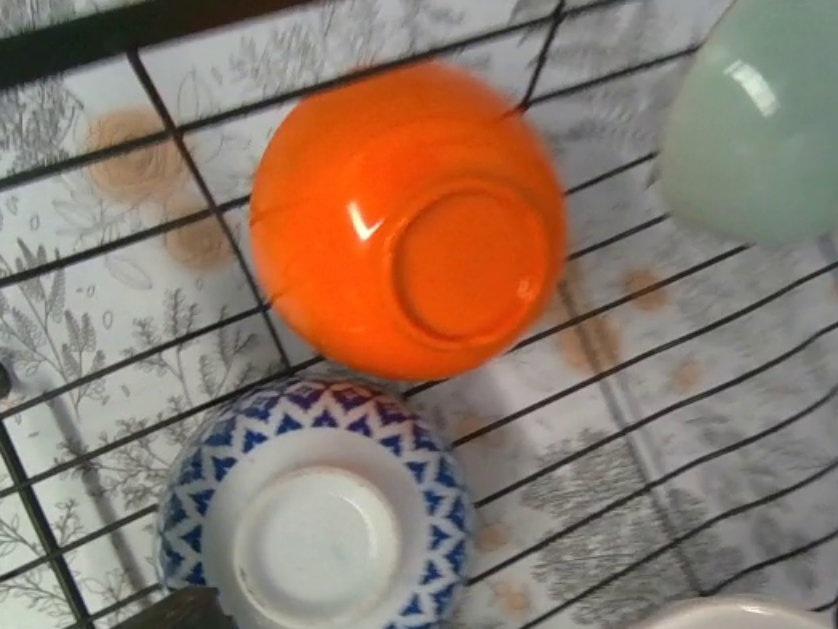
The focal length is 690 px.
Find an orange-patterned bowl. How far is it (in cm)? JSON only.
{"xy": [410, 226], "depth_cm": 20.6}
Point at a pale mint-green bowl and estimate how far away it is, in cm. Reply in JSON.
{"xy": [806, 136], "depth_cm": 23.8}
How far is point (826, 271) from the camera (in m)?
0.355
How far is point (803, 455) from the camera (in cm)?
33.9
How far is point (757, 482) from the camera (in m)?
0.332
